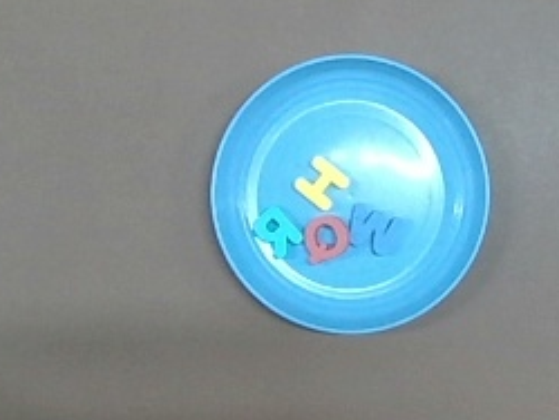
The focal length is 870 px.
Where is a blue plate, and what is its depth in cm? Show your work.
Position in the image: (428, 128)
Endpoints: (209, 194), (490, 194)
Size in pixels = 490 − 209 = 281 px
Real size ≈ 20.0 cm
Depth = focal length × real size / size in pixels = 870 × 20.0 / 281 = 61.9 cm
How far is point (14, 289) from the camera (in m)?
0.641
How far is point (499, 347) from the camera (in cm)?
64.4
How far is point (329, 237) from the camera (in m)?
0.631
